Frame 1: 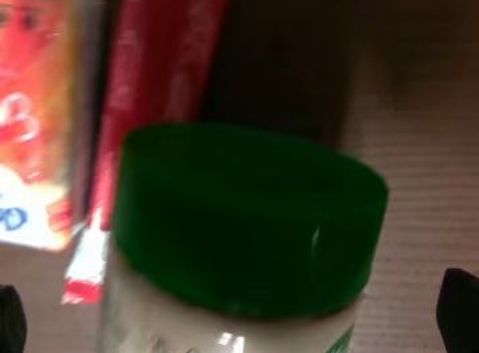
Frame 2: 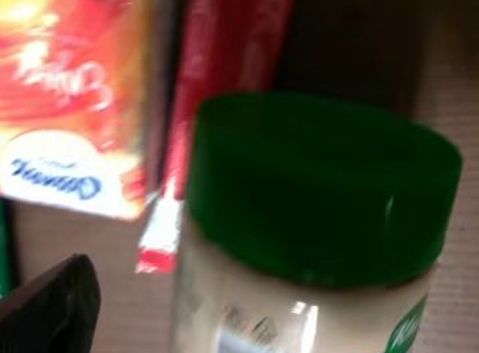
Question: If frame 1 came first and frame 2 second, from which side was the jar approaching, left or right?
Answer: Left.

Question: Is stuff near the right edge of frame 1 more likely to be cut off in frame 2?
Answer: Yes.

